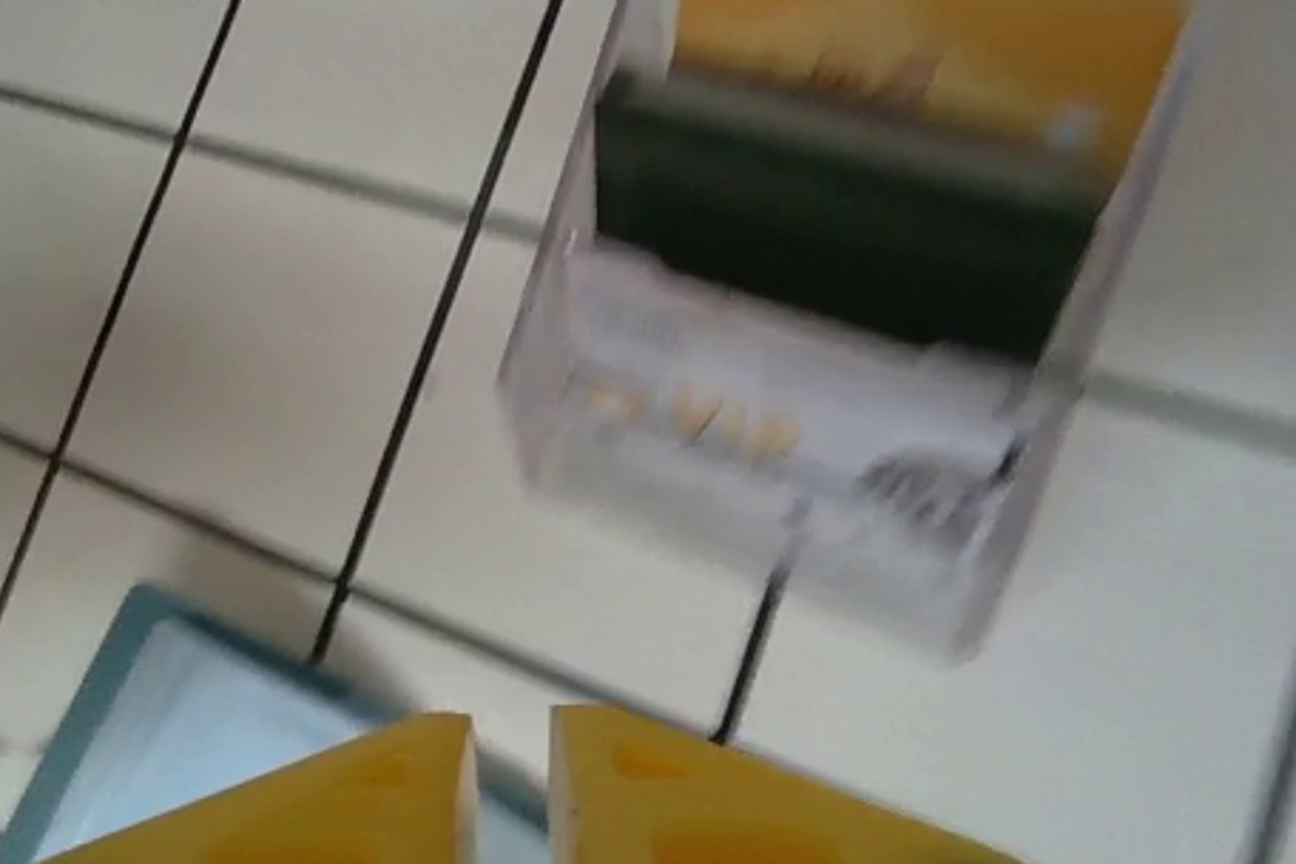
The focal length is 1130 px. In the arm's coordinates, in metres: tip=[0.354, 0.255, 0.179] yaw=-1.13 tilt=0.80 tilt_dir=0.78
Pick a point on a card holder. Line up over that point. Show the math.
Card holder: at (834, 231)
Spot straight below the gripper: (760, 709)
Gap right in the picture ≈ 0.027 m
Gap up in the picture ≈ 0.087 m
Picture right, in the arm's axes = (cos(yaw), sin(yaw)) = (cos(-1.13), sin(-1.13)) = (0.427, -0.904)
Picture up, in the arm's axes = (-sin(yaw), cos(yaw)) = (0.904, 0.427)
Move = gap right * picture right + gap up * picture up = 0.027 * (0.427, -0.904) + 0.087 * (0.904, 0.427) = (0.090, 0.013) m
New position = tip + move = (0.354, 0.255) + (0.090, 0.013) = (0.444, 0.268) m
Distance to move = sqrt(0.090^2 + 0.013^2) = 0.091 m
Lined up already (within 0.02 m)? 0.091 >= 0.02, so no
